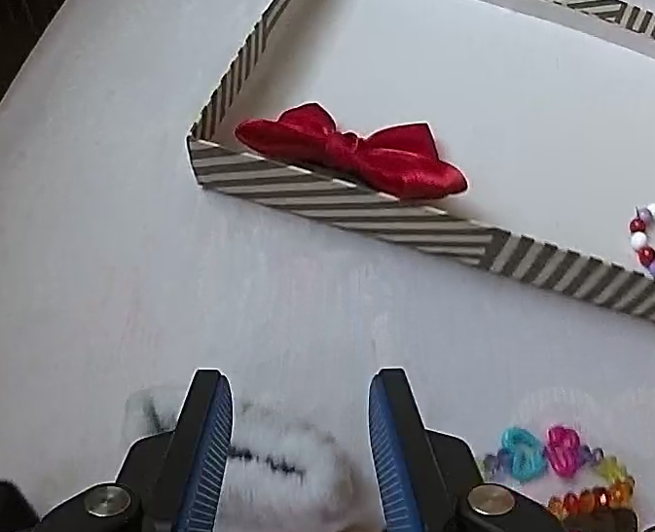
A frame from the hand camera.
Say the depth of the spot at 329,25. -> 36.5 cm
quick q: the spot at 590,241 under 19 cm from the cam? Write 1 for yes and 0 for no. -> 0
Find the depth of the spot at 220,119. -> 29.7 cm
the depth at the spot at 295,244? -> 28.3 cm
